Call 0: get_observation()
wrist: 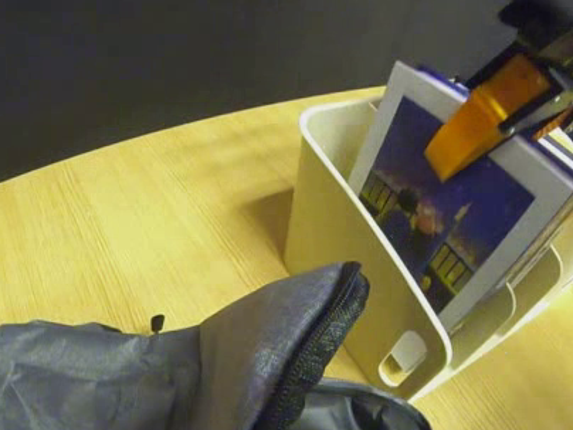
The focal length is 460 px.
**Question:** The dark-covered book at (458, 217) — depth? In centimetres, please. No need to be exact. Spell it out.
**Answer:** thirty centimetres

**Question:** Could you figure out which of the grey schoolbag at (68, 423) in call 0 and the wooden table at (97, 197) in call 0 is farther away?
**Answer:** the wooden table

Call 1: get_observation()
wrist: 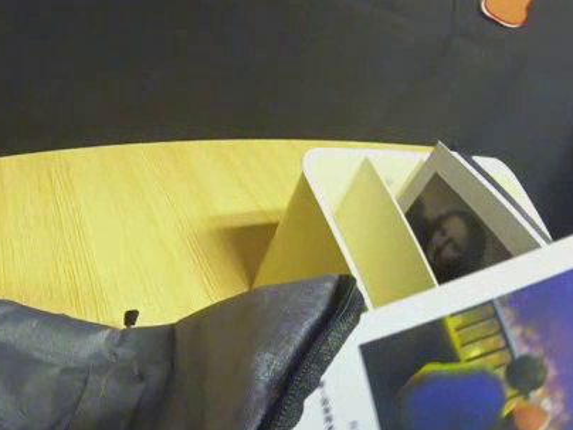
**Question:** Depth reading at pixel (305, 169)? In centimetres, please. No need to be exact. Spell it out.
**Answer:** thirty-nine centimetres

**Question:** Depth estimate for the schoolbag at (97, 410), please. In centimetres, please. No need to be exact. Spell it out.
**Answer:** thirty centimetres

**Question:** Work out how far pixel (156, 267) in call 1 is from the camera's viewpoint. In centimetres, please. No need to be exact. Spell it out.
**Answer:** forty-eight centimetres

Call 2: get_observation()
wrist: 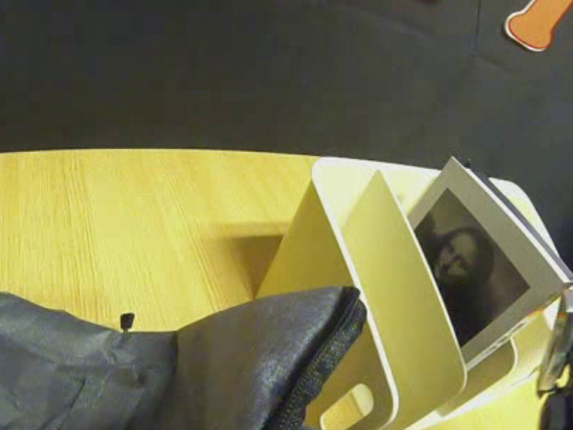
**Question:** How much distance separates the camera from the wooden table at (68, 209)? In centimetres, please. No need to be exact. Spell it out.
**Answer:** fifty centimetres

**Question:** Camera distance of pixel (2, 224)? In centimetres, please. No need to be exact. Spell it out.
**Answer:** forty-five centimetres

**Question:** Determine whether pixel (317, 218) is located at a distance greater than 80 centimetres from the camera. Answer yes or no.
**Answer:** no

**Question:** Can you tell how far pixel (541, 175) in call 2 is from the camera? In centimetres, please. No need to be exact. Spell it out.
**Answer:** one hundred fourteen centimetres

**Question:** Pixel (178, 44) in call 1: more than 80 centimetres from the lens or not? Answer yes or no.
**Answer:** no

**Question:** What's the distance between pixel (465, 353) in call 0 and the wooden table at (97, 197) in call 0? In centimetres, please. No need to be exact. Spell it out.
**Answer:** forty-seven centimetres

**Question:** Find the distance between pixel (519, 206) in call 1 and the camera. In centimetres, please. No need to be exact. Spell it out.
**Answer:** thirty-seven centimetres

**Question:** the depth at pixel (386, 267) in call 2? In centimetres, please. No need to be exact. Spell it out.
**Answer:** forty-two centimetres

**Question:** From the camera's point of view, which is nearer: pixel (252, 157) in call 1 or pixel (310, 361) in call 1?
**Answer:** pixel (310, 361) in call 1

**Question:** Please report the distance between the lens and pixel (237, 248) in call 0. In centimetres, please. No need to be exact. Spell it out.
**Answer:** fifty centimetres

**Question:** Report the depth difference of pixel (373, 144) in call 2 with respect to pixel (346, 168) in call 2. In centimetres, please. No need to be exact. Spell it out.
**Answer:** thirty-eight centimetres

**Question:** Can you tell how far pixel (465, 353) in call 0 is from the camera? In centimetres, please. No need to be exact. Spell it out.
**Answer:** thirty-nine centimetres

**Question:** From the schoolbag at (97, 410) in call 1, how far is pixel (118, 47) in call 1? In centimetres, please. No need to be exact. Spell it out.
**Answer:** forty-five centimetres

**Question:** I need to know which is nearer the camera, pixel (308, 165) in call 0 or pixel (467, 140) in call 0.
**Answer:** pixel (467, 140) in call 0

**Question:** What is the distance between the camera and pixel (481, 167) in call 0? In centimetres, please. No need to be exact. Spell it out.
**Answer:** twenty-seven centimetres

